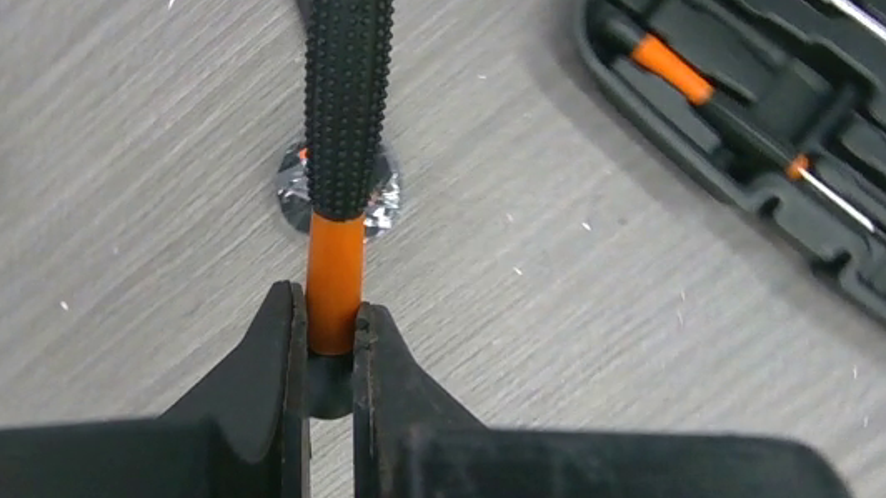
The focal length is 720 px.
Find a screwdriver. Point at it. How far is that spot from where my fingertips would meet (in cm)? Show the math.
Where the fingertips would meet: pixel (337, 315), depth ≈ 14.9 cm
Screwdriver: pixel (645, 49), depth ≈ 28.1 cm
Ahead = object depth - fingertip depth = 28.1 - 14.9 = 13.2 cm
Right of the fingertips ≈ 11.8 cm
Down from the fingertips ≈ -8.8 cm
Straight-line distance = sqrt(ahead^2 + right^2 + down^2) = sqrt(13.2^2 + 11.8^2 + (-8.8)^2) = 19.8 cm
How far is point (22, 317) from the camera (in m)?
0.341
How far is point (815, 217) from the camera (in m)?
0.269
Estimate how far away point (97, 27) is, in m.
0.337
